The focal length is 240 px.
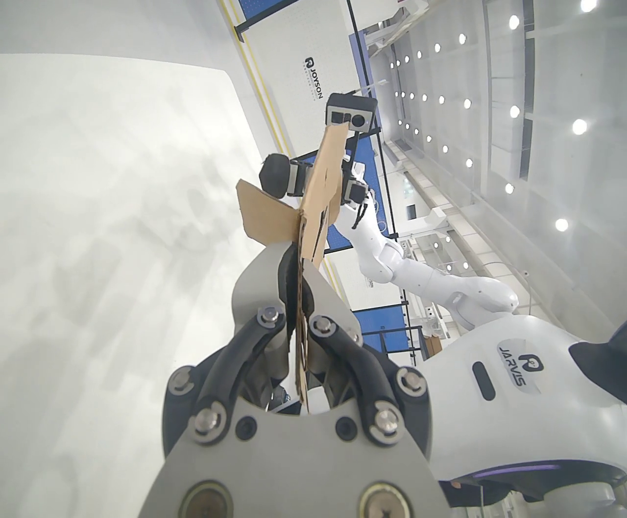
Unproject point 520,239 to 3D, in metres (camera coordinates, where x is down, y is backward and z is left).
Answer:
(-0.430, -3.975, -3.950)

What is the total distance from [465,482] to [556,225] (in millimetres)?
4695

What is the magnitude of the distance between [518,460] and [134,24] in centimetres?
203.1

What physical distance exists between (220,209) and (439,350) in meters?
1.962

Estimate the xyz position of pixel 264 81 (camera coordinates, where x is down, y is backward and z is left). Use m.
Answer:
(-2.019, -2.536, 0.387)

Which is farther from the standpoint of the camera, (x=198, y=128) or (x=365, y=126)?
(x=198, y=128)

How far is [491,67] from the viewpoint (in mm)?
3514

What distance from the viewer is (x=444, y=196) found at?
5848 millimetres

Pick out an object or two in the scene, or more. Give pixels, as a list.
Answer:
- carton (320, 195)

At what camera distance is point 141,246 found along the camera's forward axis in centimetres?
26.8

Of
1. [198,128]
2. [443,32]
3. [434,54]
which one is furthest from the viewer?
[434,54]

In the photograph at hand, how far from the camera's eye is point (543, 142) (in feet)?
10.119

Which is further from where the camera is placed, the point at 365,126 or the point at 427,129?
the point at 427,129

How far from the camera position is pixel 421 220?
5.961 m

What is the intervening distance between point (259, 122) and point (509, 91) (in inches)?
158.31

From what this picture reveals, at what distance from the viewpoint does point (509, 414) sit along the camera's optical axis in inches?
13.11

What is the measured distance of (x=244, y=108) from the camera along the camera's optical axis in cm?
211.5

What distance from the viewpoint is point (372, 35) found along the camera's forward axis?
4.703 metres
